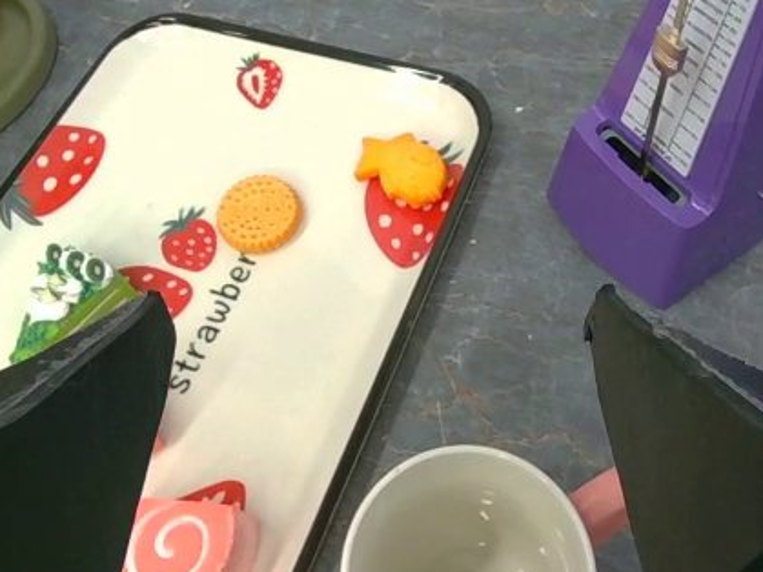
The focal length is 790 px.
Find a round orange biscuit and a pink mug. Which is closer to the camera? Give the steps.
Round orange biscuit: at (259, 204), depth ≈ 44.6 cm
Pink mug: at (468, 551), depth ≈ 30.4 cm
Depths: 30.4 < 44.6
Closer to the camera: pink mug
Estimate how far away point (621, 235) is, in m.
0.387
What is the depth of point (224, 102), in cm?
50.3
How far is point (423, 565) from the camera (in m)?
0.289
